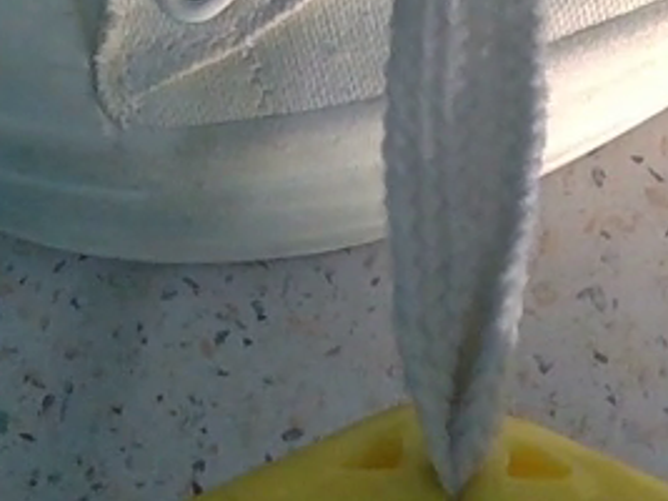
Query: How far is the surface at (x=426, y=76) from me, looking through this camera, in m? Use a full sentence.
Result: The distance from the camera to the surface at (x=426, y=76) is 0.08 metres.
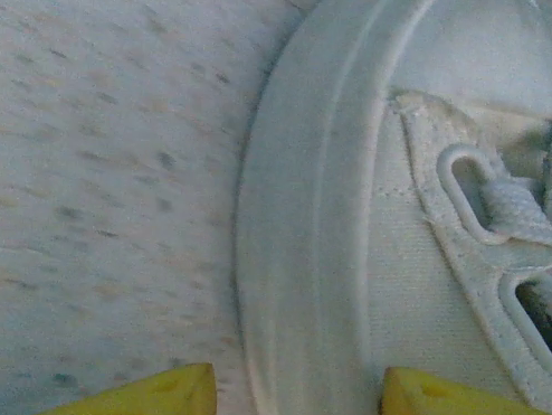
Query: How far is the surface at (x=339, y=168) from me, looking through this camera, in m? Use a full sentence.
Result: The distance from the camera to the surface at (x=339, y=168) is 0.10 metres.
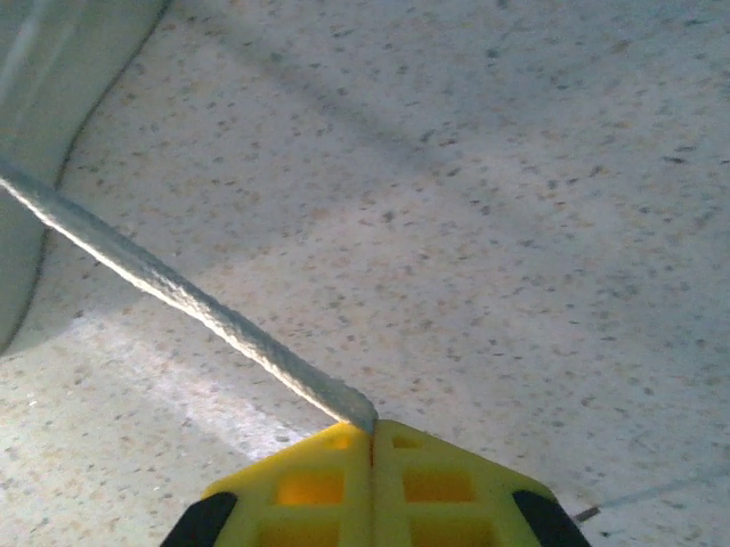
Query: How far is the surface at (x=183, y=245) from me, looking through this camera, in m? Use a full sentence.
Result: The distance from the camera to the surface at (x=183, y=245) is 0.17 metres.
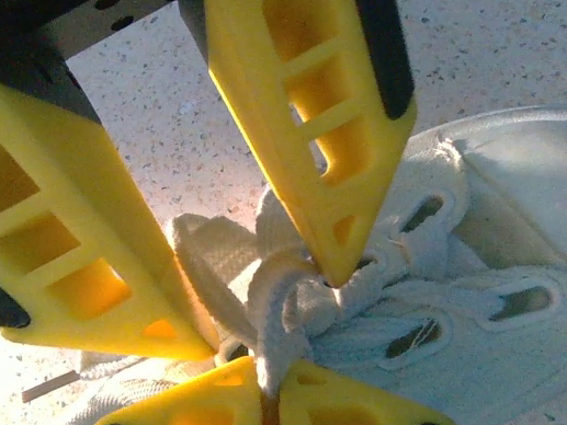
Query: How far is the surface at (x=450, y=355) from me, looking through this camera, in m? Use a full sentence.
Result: The distance from the camera to the surface at (x=450, y=355) is 0.12 metres.
